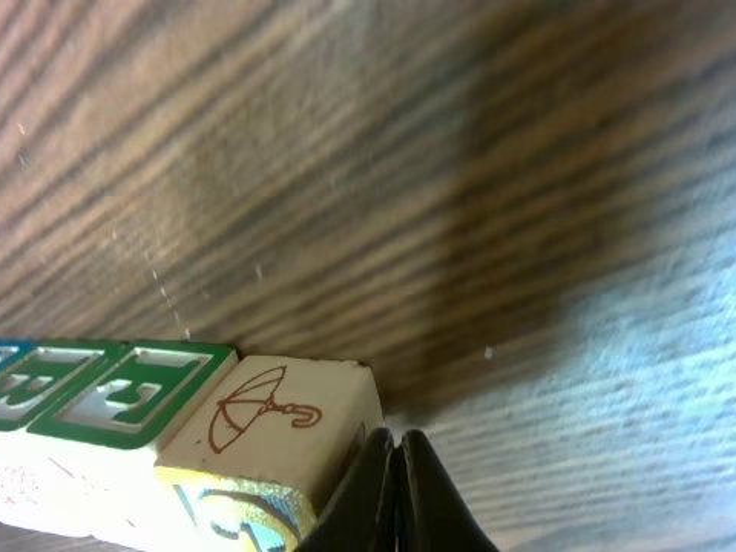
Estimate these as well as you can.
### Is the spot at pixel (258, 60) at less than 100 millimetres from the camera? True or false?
True.

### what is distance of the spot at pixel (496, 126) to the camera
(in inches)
2.7 inches.

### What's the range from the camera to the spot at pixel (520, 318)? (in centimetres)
8.3 centimetres.

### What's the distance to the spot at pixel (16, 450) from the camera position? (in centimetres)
10.0 centimetres.

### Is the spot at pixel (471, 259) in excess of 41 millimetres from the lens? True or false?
True.

